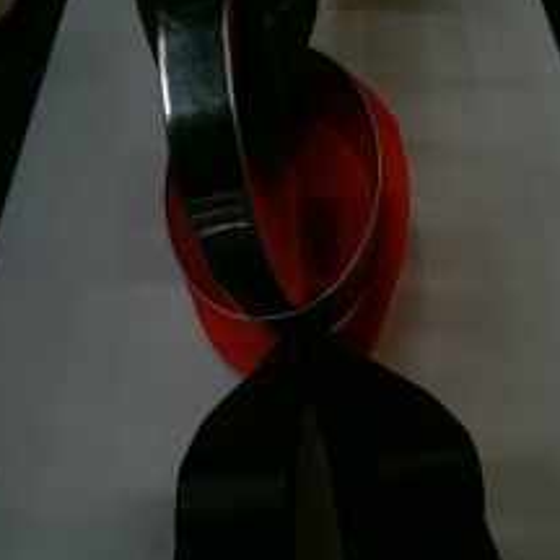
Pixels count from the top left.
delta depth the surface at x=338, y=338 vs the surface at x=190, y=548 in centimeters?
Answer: The surface at x=338, y=338 is 5.8 cm farther back.
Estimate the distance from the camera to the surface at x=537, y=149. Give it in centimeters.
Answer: Roughly 18.6 cm.
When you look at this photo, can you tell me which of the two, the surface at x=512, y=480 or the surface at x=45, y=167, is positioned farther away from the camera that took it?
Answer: The surface at x=45, y=167 lies farther out.
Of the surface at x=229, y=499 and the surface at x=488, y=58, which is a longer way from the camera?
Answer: Probably the surface at x=488, y=58.
